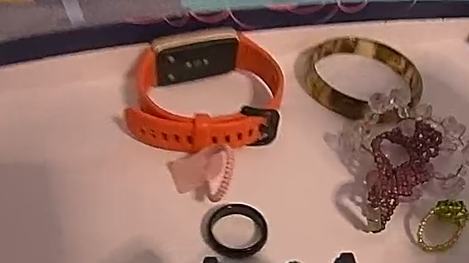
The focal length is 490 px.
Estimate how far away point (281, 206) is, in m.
0.19
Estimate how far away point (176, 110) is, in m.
0.21
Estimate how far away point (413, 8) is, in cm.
26.6
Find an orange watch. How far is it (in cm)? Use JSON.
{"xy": [213, 53], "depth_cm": 22.3}
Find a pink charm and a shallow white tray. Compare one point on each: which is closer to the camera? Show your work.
Pink charm: at (208, 170), depth ~ 18.8 cm
Shallow white tray: at (76, 235), depth ~ 16.4 cm
Depths: 16.4 < 18.8
Closer to the camera: shallow white tray
